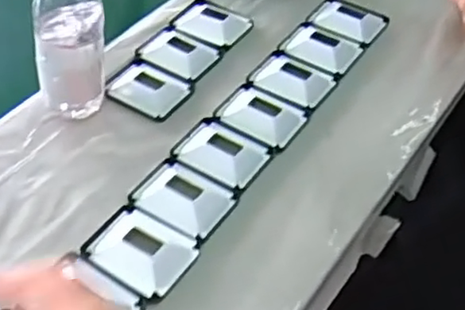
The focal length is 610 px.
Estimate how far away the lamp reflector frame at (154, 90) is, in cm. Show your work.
Opposite edges: (116, 76), (180, 105)
Actual size ≈ 7.2 cm
Size in pixels = √((180 - 116)² + (105 - 76)²) = 70 px
Distance = focal length × actual size / size in pixels = 610 × 7.2 / 70 = 62.7 cm
